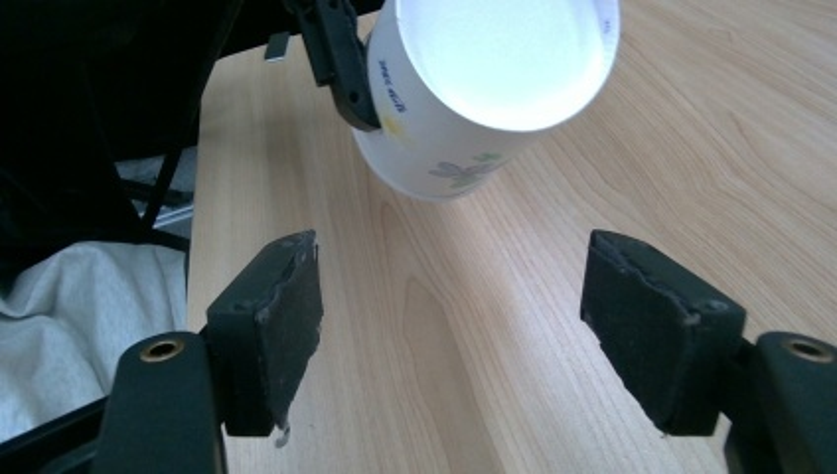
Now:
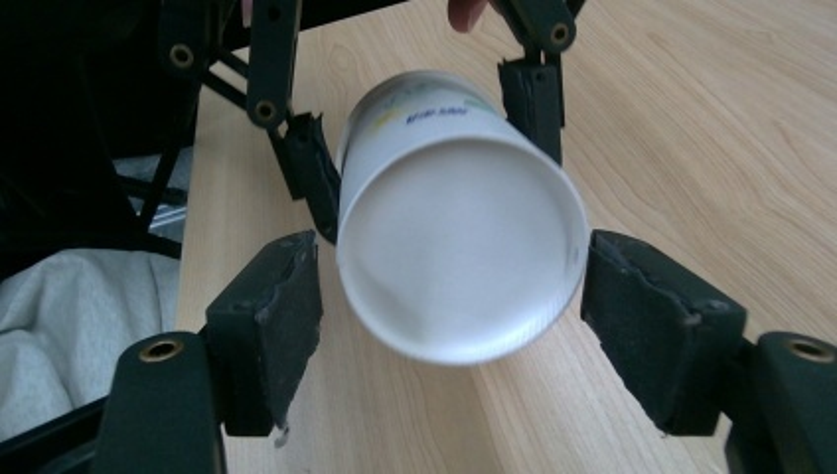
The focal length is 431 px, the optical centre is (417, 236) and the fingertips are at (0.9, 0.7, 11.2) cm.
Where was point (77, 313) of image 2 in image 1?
[95, 296]
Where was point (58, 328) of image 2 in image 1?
[77, 312]
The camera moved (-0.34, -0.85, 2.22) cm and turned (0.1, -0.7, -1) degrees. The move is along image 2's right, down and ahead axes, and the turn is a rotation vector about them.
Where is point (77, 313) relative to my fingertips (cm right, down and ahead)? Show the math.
Match in image 1: (95, 296)
Lens distortion: small
With the camera's turn undone = (95, 296) rotated by (-0.1, 0.7, 1) degrees = (102, 291)
Shift in x = 102 - 77 = 25 px
Pixels from centre = 102 - 417 = -315 px
Depth = (focal length * move right - pixels from centre * move ahead) / shift = (431 * (-0.34) - (-315) * 2.22) / 25 = (-146.54 - (-699.3)) / 25 = 552.76 / 25 = 22.1 cm
Right of the camera ~ -17.6 cm
Down from the camera ~ 4.0 cm
Offset = (right, down, depth) - fingertips = (-17.6, 4.0, 22.1) - (0.9, 0.7, 11.2) = (-18.5, 3.3, 10.9) cm
Between the fingers? no
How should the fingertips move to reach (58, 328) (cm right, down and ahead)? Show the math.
Match in image 1: (77, 312)
Lens distortion: small
With the camera's turn undone = (77, 312) rotated by (-0.1, 0.7, 1) degrees = (84, 306)
Shift in x = 84 - 58 = 26 px
Pixels from centre = 84 - 417 = -333 px
Depth = (focal length * move right - pixels from centre * move ahead) / shift = (431 * (-0.34) - (-333) * 2.22) / 26 = (-146.54 - (-739.26)) / 26 = 592.72 / 26 = 22.8 cm
Right of the camera ~ -19.3 cm
Down from the camera ~ 4.9 cm
Offset = (right, down, depth) - fingertips = (-19.3, 4.9, 22.8) - (0.9, 0.7, 11.2) = (-20.2, 4.2, 11.6) cm
Between the fingers? no
